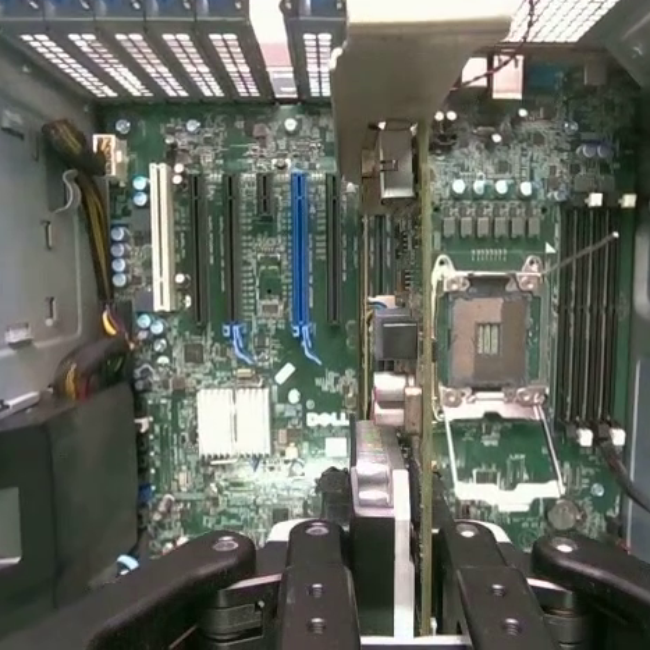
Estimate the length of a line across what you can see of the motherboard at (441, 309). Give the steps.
Real span ≈ 30.7 cm
Opposite edges: (134, 324), (629, 300)
Span in the image = √((629 - 134)² + (324 - 300)²) = 496 px
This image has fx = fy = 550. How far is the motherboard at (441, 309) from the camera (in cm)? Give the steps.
Depth = focal length × real span / span in the image = 550 × 30.7 / 496 = 34.0 cm
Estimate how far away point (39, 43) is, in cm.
23.8
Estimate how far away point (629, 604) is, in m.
0.087
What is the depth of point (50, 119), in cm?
27.7
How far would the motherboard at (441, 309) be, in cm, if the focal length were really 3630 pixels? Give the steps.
Depth = focal length × real span / span in the image = 3630 × 30.7 / 496 = 224.7 cm
